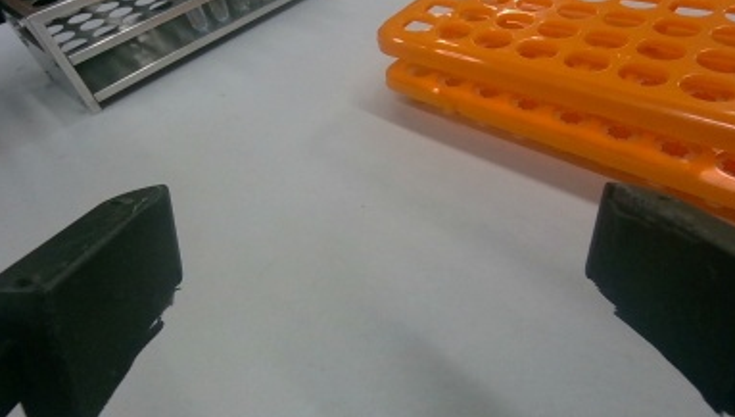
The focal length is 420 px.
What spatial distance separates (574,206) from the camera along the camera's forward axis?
193 millimetres

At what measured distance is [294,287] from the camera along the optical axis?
0.589ft

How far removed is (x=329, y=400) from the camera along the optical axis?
0.15 meters

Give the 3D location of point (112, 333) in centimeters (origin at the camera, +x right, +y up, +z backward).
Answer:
(-4.1, -2.0, -6.6)

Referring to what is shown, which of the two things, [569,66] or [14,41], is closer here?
[569,66]

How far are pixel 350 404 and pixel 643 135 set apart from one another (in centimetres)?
16.3

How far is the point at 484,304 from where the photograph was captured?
16.5cm

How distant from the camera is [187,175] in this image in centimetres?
23.8

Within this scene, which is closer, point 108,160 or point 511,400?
point 511,400

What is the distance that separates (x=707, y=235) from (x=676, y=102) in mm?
121

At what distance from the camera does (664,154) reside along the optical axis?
17.5 cm

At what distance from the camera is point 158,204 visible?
3.06 inches

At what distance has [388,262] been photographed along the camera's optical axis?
0.18m

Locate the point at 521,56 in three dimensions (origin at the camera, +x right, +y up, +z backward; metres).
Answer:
(0.071, 0.070, -0.193)

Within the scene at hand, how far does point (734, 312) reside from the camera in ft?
0.21

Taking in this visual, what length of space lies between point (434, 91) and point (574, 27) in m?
0.07

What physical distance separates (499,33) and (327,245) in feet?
0.45

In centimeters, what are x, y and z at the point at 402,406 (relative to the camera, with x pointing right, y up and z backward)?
(1.2, -6.7, -14.2)

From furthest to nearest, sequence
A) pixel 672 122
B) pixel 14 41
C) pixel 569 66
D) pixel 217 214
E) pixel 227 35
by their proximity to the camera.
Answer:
pixel 14 41, pixel 227 35, pixel 217 214, pixel 569 66, pixel 672 122

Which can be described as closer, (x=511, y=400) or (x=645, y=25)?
(x=511, y=400)

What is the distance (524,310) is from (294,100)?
19.5 centimetres

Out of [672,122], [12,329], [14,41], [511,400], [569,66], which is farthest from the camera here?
[14,41]

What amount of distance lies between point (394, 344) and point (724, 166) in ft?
0.49
